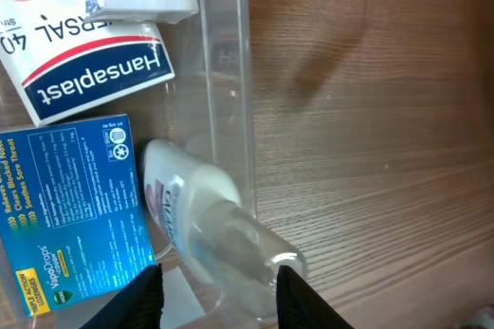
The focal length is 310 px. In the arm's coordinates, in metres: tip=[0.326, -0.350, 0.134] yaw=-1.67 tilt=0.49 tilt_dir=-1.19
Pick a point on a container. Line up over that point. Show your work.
Container: pixel (190, 110)
Where the gripper would land: (168, 217)
Error right in the picture ≈ 0.042 m
Error up in the picture ≈ 0.045 m
Picture right, in the arm's axes = (cos(yaw), sin(yaw)) = (cos(-1.67), sin(-1.67)) = (-0.099, -0.995)
Picture up, in the arm's axes = (-sin(yaw), cos(yaw)) = (0.995, -0.099)
Move = error right * picture right + error up * picture up = 0.042 * (-0.099, -0.995) + 0.045 * (0.995, -0.099) = (0.041, -0.046) m
New position = tip + move = (0.326, -0.350) + (0.041, -0.046) = (0.367, -0.396) m
Distance to move = sqrt(0.041^2 + (-0.046)^2) = 0.062 m
Lined up to begin with (within 0.02 m)? 0.062 >= 0.02, so no
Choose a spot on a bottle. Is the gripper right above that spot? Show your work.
Bottle: pixel (186, 190)
Where the gripper would land: (168, 217)
Error right in the picture ≈ 0.007 m
Error up in the picture ≈ 0.015 m
Picture right, in the arm's axes = (cos(yaw), sin(yaw)) = (cos(-1.67), sin(-1.67)) = (-0.099, -0.995)
Picture up, in the arm's axes = (-sin(yaw), cos(yaw)) = (0.995, -0.099)
Move = error right * picture right + error up * picture up = 0.007 * (-0.099, -0.995) + 0.015 * (0.995, -0.099) = (0.014, -0.008) m
New position = tip + move = (0.326, -0.350) + (0.014, -0.008) = (0.340, -0.358) m
Distance to move = sqrt(0.014^2 + (-0.008)^2) = 0.016 m
Lined up (within 0.02 m)? 0.016 < 0.02, so yes
